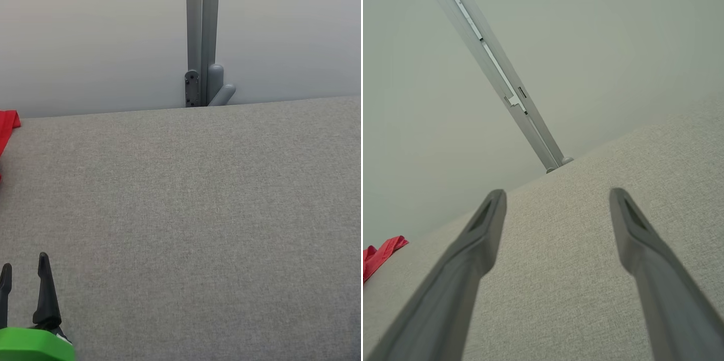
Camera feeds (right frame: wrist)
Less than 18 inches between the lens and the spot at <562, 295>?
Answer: Yes.
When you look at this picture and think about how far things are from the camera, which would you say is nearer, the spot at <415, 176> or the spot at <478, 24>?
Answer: The spot at <478, 24>.
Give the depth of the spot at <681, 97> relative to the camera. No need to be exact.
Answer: 29 inches.
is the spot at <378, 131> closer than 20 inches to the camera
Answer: No.
